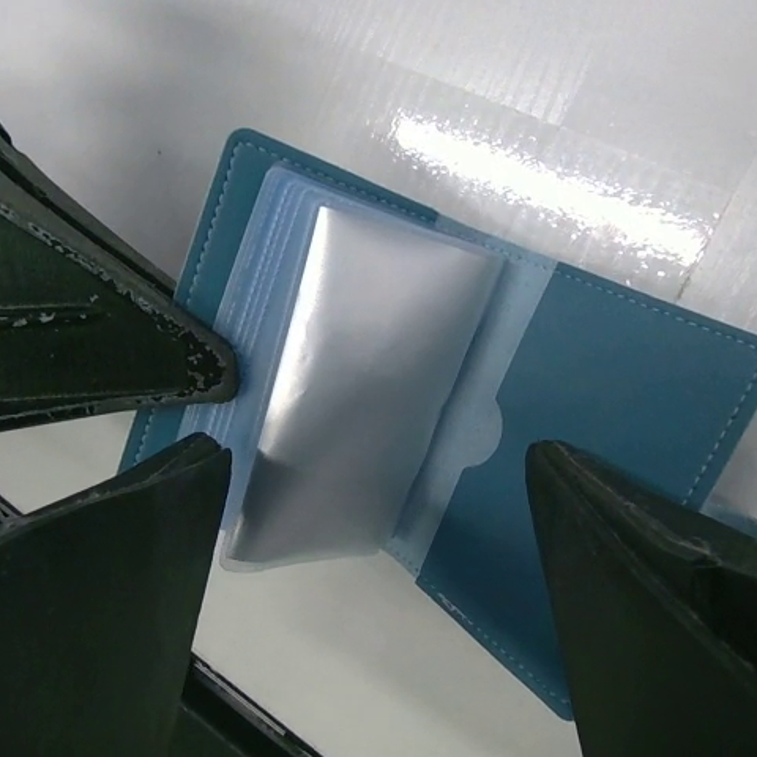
Query: If the image were mirrored left to right before planning, on which side, left or right, would the blue cover located at (653, 387) appear?
Result: Left.
Query: To shove the blue cover located at (653, 387) toward the middle of the image, which side of it do you press on, right or left?
Result: Right.
Query: Say someone nudges the blue card holder located at (612, 371) straight away from the middle of the picture. Would it slide right or left?
Result: Right.
